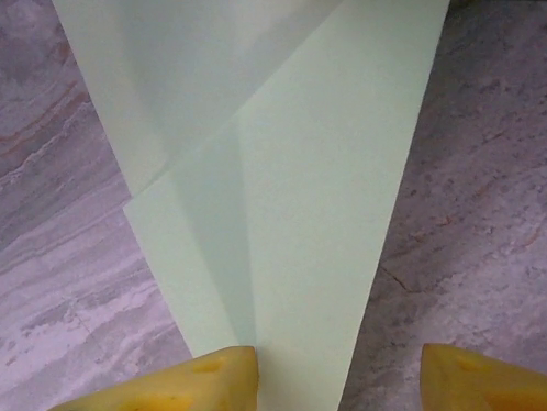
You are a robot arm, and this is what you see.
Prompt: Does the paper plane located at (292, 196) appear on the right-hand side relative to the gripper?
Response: No

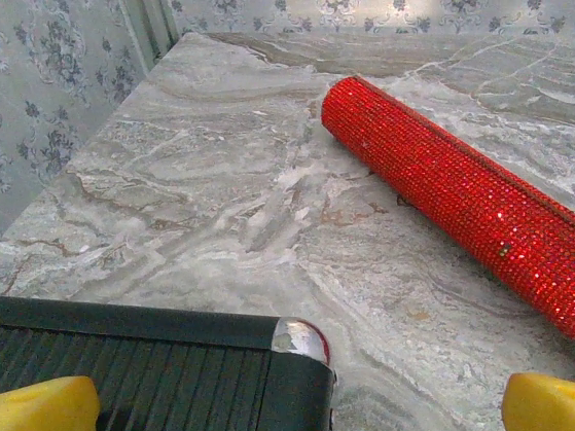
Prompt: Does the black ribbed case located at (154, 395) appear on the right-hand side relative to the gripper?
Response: No

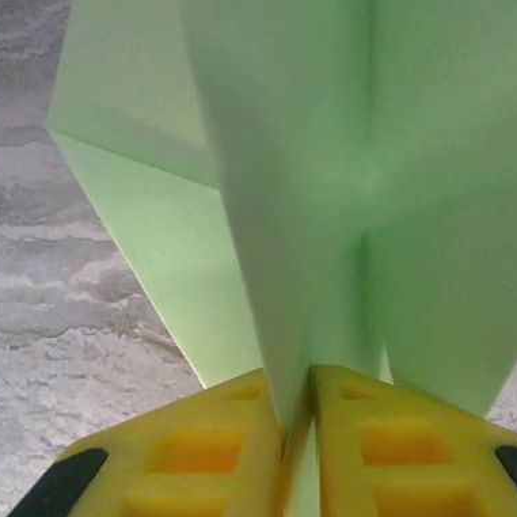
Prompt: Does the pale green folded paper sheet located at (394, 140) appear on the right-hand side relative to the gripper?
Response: Yes

